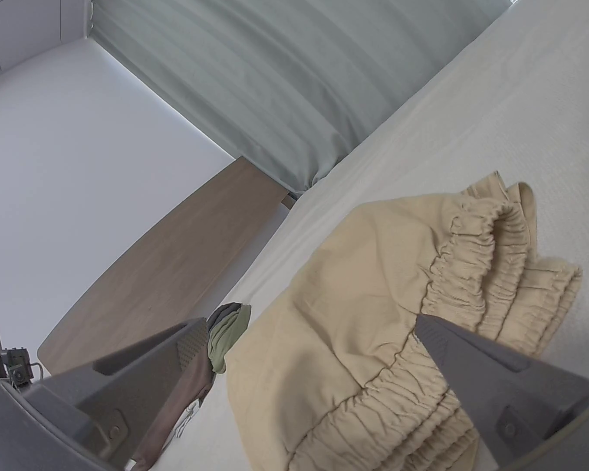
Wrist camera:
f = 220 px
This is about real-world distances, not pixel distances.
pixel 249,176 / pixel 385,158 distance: 103 centimetres
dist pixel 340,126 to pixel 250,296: 85 centimetres
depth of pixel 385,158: 44 centimetres
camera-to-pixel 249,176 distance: 133 centimetres
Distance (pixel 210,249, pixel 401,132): 95 centimetres
